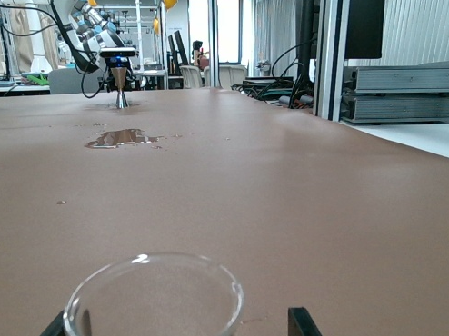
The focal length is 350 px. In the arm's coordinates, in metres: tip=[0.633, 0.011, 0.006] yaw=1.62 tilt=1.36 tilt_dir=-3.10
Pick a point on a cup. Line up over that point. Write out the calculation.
Cup: at (154, 323)
Where the gripper would land: (187, 332)
Error right in the image ≈ -0.017 m
Error up in the image ≈ 0.007 m
Image right, in the arm's axes = (cos(yaw), sin(yaw)) = (cos(1.62), sin(1.62)) = (-0.049, 0.999)
Image up, in the arm's axes = (-sin(yaw), cos(yaw)) = (-0.999, -0.049)
Move = error right * image right + error up * image up = -0.017 * (-0.049, 0.999) + 0.007 * (-0.999, -0.049) = (-0.006, -0.017) m
New position = tip + move = (0.633, 0.011) + (-0.006, -0.017) = (0.627, -0.006) m
Length of the move = sqrt((-0.006)^2 + (-0.017)^2) = 0.018 m
Lined up before the move (within 0.02 m)? 0.018 < 0.02, so yes
